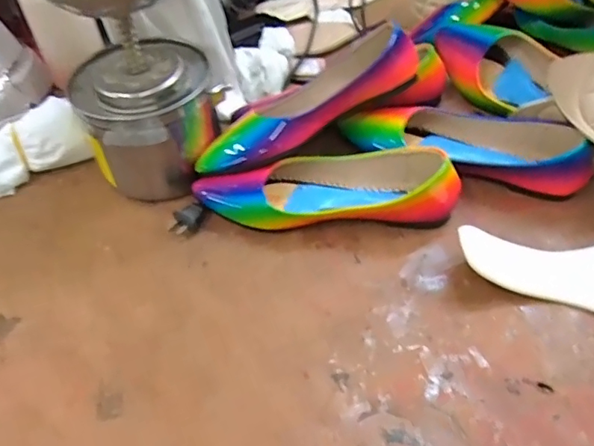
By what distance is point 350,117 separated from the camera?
0.57 meters

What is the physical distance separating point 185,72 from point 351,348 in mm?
307

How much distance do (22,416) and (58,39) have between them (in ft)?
1.45

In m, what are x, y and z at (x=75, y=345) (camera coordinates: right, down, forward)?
(-0.189, 0.104, 0.442)

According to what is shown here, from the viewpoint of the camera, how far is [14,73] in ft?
2.12

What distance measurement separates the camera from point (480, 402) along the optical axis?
1.284 feet

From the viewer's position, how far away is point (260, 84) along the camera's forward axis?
2.155 feet

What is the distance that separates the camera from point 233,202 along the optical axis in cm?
49.9

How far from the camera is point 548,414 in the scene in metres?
0.38

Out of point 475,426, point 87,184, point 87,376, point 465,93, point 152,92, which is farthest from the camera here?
point 465,93

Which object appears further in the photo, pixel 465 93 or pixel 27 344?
pixel 465 93

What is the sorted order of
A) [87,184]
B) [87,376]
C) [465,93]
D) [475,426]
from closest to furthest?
[475,426], [87,376], [87,184], [465,93]

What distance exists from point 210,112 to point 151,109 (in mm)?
63

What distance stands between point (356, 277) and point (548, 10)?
429 mm

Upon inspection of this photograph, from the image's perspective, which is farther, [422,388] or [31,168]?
[31,168]

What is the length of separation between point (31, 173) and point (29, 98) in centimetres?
14.2

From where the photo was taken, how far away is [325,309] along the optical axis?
17.67 inches

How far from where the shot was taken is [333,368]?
0.41m

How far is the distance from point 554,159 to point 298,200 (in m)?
0.25

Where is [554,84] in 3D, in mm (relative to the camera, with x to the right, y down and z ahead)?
(253, -137, 511)

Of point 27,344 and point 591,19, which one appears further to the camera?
point 591,19

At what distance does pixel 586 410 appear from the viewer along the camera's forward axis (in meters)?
0.38

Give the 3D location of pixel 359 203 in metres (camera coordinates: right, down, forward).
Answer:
(0.063, -0.020, 0.518)
